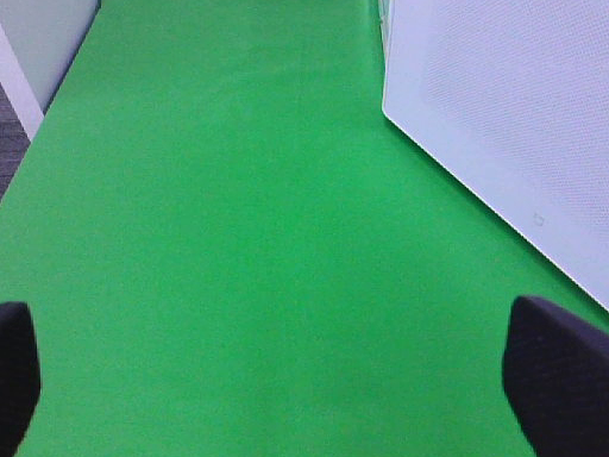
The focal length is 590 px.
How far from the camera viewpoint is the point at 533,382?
0.379 ft

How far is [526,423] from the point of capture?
11.9 centimetres

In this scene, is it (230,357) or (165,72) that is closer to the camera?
(230,357)

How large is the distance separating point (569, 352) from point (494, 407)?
11.62 inches

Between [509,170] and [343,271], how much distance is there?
0.139 meters

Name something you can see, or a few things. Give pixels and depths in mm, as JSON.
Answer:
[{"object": "white microwave panel", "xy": [537, 110], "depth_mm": 378}]

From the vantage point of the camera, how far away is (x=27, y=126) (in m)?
0.608

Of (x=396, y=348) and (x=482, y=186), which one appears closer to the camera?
(x=396, y=348)

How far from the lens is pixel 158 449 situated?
1.199ft

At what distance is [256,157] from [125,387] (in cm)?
22.5

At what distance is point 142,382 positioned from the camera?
39.2cm

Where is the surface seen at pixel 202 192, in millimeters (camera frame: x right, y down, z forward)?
(-87, -31, 497)

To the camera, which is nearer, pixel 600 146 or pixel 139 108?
pixel 600 146

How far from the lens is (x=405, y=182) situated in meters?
0.494

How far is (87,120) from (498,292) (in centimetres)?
40.4

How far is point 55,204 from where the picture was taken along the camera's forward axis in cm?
49.6

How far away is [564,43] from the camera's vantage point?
337 millimetres

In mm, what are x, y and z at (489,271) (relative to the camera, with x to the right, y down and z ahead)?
(133, 31, 437)
